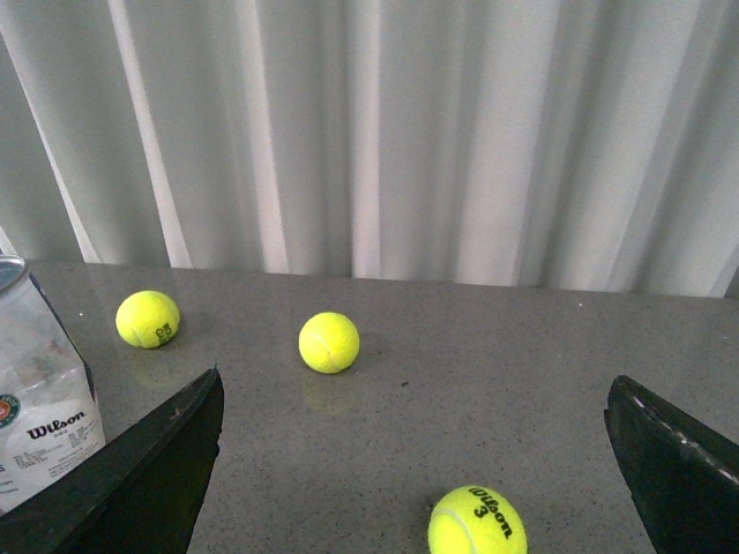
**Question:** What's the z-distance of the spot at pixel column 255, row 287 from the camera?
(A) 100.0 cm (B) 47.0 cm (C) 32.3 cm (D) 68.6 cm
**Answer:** (D)

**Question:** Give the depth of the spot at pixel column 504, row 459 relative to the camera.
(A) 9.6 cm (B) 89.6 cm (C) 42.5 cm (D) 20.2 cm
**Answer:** (C)

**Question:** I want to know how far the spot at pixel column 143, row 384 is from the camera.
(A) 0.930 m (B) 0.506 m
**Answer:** (B)

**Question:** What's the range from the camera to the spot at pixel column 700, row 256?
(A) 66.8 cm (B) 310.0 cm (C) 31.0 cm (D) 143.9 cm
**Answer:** (A)

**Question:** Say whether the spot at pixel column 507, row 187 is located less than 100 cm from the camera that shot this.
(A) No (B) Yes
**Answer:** (B)

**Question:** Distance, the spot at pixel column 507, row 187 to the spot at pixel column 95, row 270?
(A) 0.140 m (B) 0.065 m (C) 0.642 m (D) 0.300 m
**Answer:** (C)

